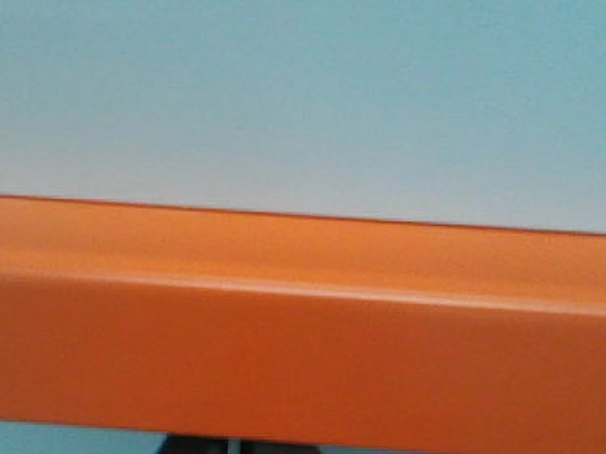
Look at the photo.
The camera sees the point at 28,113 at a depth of 10.6 centimeters.
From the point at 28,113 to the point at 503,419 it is 7.2 centimeters.
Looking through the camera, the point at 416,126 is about 10.6 centimeters away.
